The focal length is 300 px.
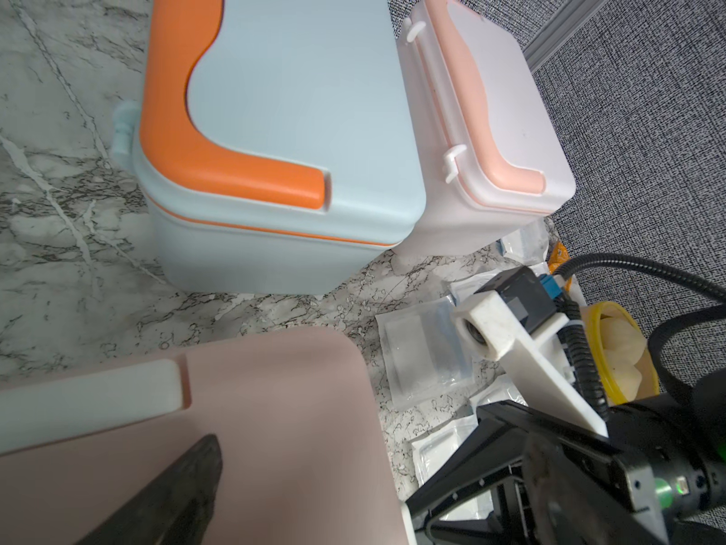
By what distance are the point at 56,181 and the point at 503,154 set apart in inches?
12.95

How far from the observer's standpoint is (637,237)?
22.24 inches

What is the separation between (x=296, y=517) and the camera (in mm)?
93

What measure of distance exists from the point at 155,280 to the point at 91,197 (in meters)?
0.072

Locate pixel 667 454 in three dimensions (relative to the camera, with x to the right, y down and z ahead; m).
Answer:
(0.142, 0.079, 0.140)

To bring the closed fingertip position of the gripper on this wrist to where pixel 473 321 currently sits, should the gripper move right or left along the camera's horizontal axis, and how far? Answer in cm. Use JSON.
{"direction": "right", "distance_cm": 5.3}

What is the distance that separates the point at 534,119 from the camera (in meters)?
0.274

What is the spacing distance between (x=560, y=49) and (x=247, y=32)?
29.94 inches

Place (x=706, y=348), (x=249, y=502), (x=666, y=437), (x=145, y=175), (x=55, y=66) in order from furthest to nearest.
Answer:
(x=706, y=348) → (x=55, y=66) → (x=666, y=437) → (x=145, y=175) → (x=249, y=502)

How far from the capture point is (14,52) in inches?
8.97

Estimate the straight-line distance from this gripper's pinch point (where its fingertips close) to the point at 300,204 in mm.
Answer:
101

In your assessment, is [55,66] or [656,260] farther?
[656,260]

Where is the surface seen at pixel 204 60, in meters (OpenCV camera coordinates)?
(-0.067, -0.083, 0.129)

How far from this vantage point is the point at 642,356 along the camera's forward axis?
440 mm

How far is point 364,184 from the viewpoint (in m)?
0.154

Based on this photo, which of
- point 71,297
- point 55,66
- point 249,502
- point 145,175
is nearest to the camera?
point 249,502

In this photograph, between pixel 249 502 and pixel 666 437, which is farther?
pixel 666 437

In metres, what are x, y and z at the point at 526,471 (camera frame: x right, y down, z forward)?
(0.049, 0.055, 0.089)

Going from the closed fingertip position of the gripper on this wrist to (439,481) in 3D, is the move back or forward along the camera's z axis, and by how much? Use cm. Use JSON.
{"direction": "forward", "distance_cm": 5.4}

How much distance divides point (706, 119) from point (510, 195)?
19.73 inches

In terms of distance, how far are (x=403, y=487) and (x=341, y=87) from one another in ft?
0.984

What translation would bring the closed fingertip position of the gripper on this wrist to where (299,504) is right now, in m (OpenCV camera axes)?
(-0.020, 0.016, 0.000)

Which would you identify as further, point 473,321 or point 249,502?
point 473,321

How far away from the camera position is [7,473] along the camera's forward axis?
0.071 meters

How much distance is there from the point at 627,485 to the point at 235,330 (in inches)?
9.57

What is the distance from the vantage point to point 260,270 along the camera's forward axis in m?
0.210

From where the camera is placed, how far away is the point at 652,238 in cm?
54.7
